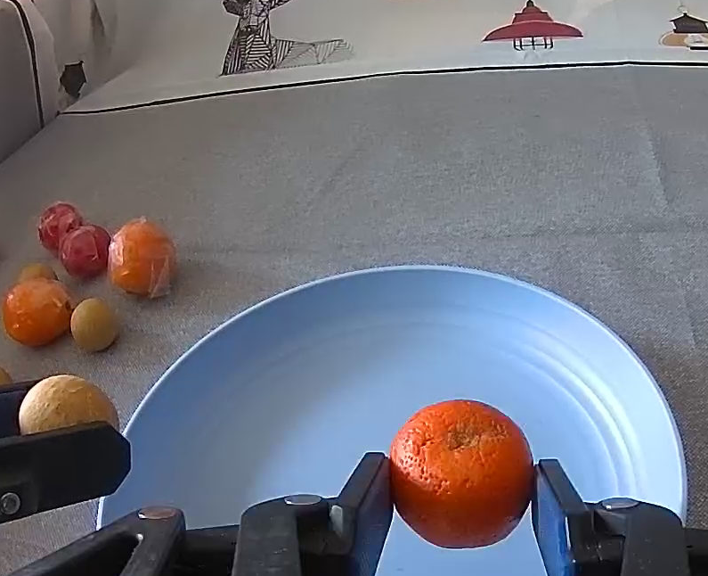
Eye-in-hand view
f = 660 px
<question>From the camera's viewpoint, is the spot at pixel (469, 256) closer in than the spot at pixel (641, 515)?
Options: No | Yes</question>
<answer>No</answer>
<question>Quick one: depth of the spot at pixel (437, 114)?
Options: 234 mm | 448 mm | 122 mm</question>
<answer>448 mm</answer>
<question>Tell me how far into the scene the spot at pixel (487, 387) sits, measured from the camera.
Options: 257 mm | 181 mm</question>
<answer>257 mm</answer>
<question>what depth is the spot at pixel (458, 231) at
Options: 169 mm | 707 mm | 346 mm</question>
<answer>346 mm</answer>
<question>How far off is the spot at pixel (247, 487) from whoever took this picture?
Options: 246 mm | 166 mm</question>
<answer>246 mm</answer>
<question>How far back from the lens is the spot at pixel (575, 567)?
Options: 51 mm | 90 mm</question>
<answer>90 mm</answer>
<question>Using depth, how far is the spot at pixel (458, 231) from the spot at pixel (641, 515)?
Options: 1049 mm | 264 mm | 527 mm</question>
<answer>264 mm</answer>
